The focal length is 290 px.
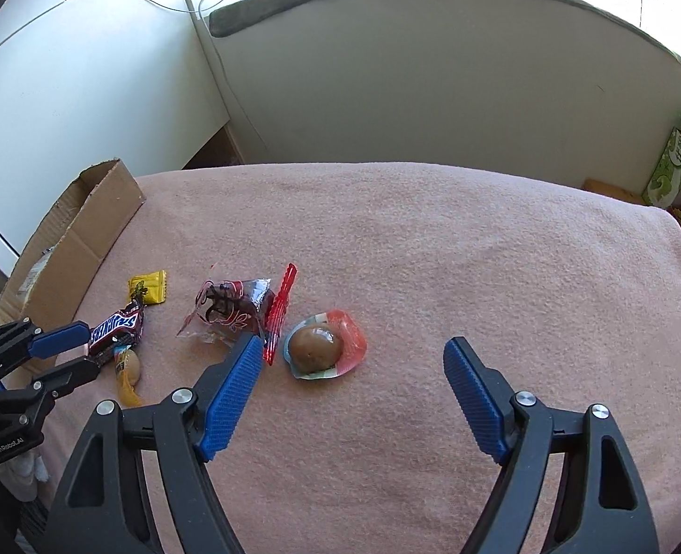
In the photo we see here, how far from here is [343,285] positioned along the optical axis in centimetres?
17.0

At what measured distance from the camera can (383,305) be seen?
157 millimetres

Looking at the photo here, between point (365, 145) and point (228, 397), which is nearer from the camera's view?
point (228, 397)

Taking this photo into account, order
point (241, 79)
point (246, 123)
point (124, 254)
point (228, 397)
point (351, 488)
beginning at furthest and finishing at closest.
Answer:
point (246, 123), point (241, 79), point (124, 254), point (351, 488), point (228, 397)

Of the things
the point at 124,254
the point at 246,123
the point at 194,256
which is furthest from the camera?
the point at 246,123

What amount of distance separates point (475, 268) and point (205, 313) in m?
0.15

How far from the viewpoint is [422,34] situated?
1.246 feet

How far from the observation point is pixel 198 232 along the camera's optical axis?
22.3cm

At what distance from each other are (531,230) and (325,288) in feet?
0.47

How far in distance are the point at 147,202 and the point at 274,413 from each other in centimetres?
28.6

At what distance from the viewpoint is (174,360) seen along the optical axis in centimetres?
16.2

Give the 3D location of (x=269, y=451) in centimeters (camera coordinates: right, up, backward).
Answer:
(-3.7, -8.9, -12.4)

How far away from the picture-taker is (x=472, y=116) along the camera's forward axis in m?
0.49

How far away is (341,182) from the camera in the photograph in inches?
8.72

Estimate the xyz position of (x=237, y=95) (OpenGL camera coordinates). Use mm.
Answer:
(-264, 451, -590)

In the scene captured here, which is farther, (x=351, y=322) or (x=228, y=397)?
(x=351, y=322)

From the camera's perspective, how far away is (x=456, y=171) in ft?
0.67

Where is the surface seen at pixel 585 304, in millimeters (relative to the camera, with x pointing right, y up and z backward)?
(146, -19, -126)

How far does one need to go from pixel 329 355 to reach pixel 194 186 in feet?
0.78

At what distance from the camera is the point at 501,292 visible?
14.5 cm

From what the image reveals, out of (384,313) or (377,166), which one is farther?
(377,166)

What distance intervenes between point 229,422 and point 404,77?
61.4 cm

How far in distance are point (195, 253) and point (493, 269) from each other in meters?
0.22
